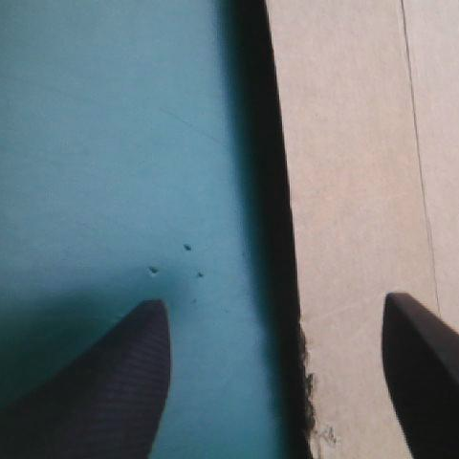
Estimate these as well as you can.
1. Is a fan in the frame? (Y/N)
N
